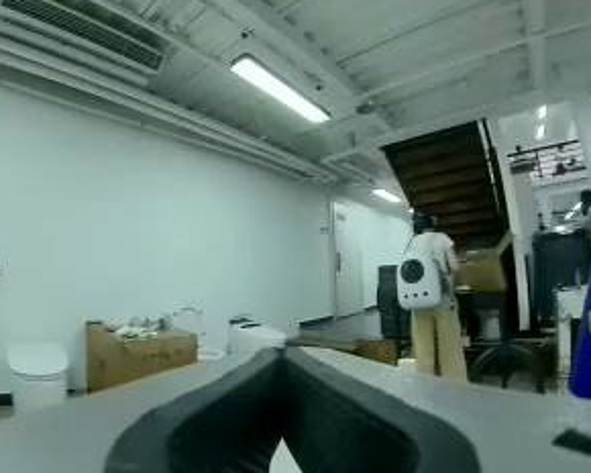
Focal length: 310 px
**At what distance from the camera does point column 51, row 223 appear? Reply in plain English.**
Roughly 2.10 m.

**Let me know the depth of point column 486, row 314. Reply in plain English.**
Approximately 3.01 m.

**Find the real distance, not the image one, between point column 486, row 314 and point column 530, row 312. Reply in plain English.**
0.47 m

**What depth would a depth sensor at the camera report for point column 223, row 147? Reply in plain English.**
That's 3.43 m.

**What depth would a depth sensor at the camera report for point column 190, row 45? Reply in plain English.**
Looks like 1.94 m.

